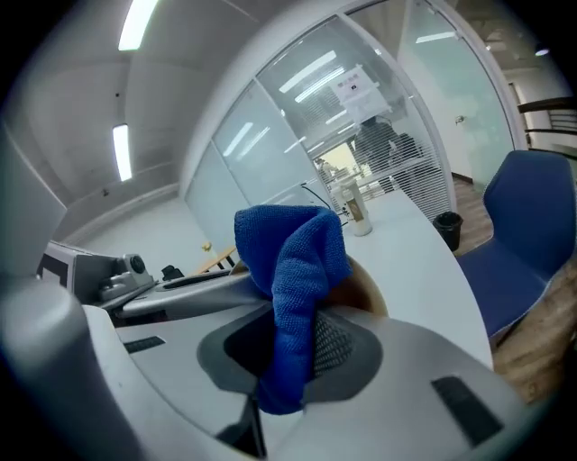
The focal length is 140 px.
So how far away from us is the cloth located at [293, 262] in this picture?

0.08 meters

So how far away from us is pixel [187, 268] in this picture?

2.77 meters

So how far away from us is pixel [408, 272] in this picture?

0.20 meters

